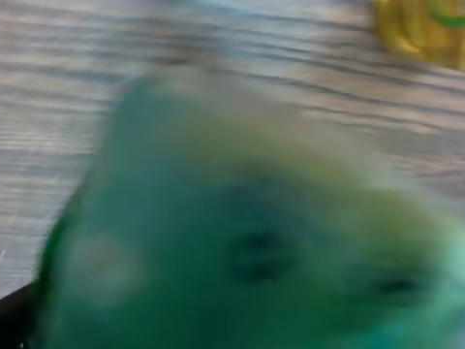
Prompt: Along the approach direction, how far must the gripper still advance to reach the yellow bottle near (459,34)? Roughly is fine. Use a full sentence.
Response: Along the gripper's pointing direction, the yellow bottle near (459,34) lies ahead of the fingertips by 3 cm.

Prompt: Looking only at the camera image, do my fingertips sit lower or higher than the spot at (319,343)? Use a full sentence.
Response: In the camera image, the fingertips appear higher than the spot at (319,343).

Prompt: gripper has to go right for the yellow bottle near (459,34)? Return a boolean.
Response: True

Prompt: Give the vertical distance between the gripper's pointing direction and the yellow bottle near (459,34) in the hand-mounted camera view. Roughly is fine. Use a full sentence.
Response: In end-effector coordinates, the vertical delta from the gripper's pointing axis to the yellow bottle near (459,34) is 7 cm up.

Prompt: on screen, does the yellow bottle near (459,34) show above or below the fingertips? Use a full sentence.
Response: The yellow bottle near (459,34) appears above the fingertips in the image.

